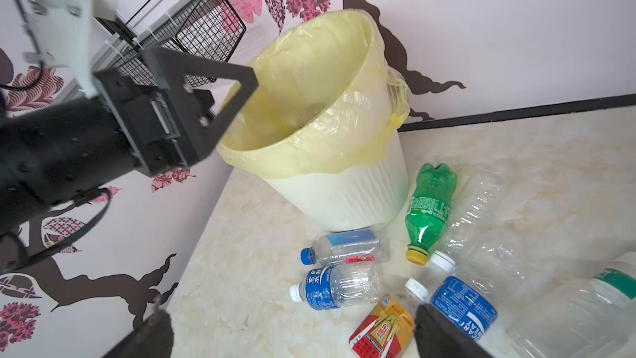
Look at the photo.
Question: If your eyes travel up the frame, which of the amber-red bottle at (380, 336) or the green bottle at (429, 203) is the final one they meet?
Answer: the green bottle

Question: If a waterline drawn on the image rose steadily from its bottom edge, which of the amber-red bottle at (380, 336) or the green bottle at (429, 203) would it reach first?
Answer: the amber-red bottle

